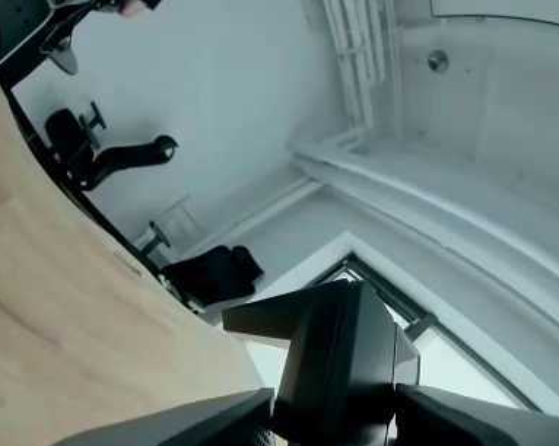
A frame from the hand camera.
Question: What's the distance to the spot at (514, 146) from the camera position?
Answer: Somewhere near 4.2 feet.

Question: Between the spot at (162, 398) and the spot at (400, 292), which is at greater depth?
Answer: Probably the spot at (400, 292).

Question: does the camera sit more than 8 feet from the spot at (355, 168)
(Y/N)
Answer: N

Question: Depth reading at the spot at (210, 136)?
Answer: That's 7.1 feet.

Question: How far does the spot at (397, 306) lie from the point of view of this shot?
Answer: Approximately 4.6 feet.

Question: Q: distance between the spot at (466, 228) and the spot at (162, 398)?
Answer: Just about 5.0 feet.

